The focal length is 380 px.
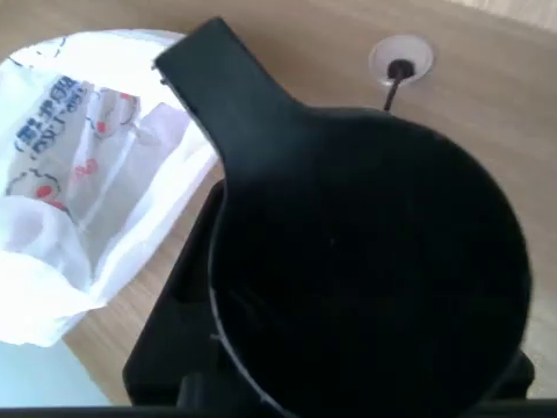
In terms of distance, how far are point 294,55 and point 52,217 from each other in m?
0.30

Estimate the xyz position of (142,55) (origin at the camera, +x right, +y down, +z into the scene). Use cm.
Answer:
(-12.2, -13.8, 33.3)

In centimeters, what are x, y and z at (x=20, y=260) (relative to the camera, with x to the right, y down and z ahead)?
(-21.3, 4.3, 30.3)

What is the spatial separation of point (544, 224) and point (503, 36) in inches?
7.35

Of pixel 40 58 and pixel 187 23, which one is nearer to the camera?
pixel 40 58

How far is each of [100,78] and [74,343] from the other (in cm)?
25.2

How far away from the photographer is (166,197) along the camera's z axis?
11.01 inches

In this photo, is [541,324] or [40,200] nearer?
[541,324]

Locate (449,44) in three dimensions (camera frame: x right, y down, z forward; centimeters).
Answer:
(16.5, -15.9, 37.0)

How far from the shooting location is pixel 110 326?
342 millimetres

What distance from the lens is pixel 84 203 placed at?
0.39 metres

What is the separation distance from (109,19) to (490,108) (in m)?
0.51

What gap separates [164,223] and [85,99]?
0.814 feet

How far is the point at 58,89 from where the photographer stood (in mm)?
418

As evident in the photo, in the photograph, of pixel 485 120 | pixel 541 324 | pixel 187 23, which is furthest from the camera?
pixel 187 23

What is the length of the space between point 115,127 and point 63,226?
0.411ft

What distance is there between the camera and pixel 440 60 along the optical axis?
1.197ft

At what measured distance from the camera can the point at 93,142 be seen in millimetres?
412

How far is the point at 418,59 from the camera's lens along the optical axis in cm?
37.1

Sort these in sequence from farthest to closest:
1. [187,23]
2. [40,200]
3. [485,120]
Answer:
1. [187,23]
2. [40,200]
3. [485,120]

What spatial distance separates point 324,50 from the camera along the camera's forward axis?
1.338 ft

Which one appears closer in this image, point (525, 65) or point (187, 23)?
point (525, 65)

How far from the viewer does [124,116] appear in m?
0.42
